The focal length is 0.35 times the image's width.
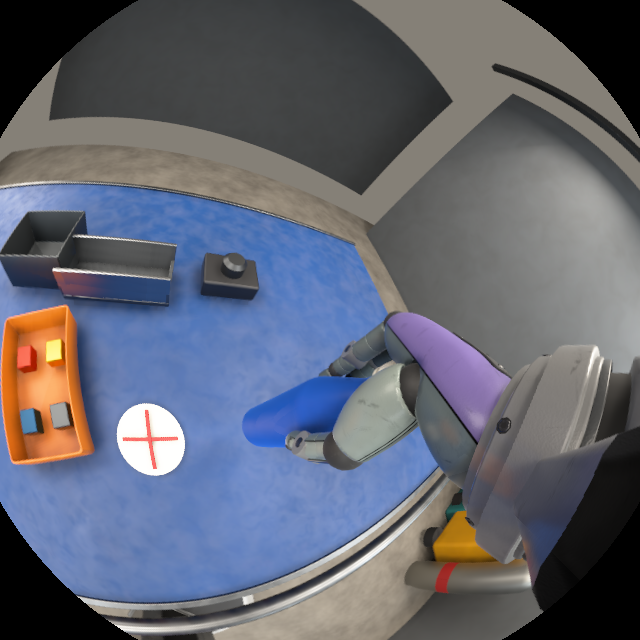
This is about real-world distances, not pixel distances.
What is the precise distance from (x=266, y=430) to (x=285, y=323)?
33.3 cm

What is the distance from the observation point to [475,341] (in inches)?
82.94

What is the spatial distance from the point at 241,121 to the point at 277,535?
5.050 meters

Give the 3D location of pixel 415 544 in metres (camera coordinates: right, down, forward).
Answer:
(0.787, 1.849, 1.024)

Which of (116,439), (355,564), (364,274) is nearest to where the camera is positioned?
(116,439)

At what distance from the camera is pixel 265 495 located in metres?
0.276

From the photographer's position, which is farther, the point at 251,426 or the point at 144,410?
the point at 144,410

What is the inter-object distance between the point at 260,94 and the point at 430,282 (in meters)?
4.389

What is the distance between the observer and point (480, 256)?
2.066m

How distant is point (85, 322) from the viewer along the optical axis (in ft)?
0.749

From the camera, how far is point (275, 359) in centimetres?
43.4

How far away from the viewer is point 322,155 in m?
3.984

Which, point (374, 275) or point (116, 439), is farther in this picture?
point (374, 275)

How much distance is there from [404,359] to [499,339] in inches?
103.88

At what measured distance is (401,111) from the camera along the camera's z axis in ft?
10.258

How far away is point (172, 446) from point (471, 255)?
2961 mm

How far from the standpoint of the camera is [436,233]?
253.4 centimetres

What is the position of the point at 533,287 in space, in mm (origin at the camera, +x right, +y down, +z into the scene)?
(2259, -344, 1555)

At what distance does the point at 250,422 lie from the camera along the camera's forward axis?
21.2 cm

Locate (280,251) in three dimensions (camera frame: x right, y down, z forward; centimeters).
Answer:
(-11.6, -20.2, 62.6)

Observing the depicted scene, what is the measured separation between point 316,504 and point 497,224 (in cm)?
298.4

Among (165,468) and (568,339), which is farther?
(568,339)

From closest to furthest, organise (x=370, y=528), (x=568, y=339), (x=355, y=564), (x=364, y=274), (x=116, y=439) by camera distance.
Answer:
(x=116, y=439) < (x=355, y=564) < (x=370, y=528) < (x=364, y=274) < (x=568, y=339)
